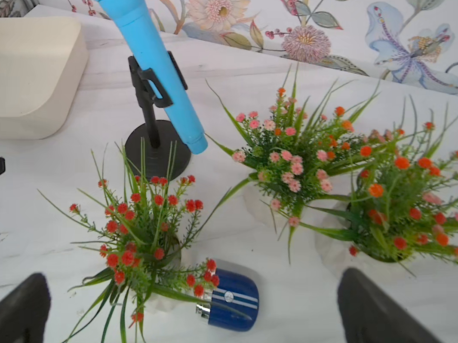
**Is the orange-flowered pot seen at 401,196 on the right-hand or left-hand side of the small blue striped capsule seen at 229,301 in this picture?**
right

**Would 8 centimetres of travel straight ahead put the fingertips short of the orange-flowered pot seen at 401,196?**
yes

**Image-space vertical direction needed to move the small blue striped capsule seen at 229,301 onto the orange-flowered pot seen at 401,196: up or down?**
up

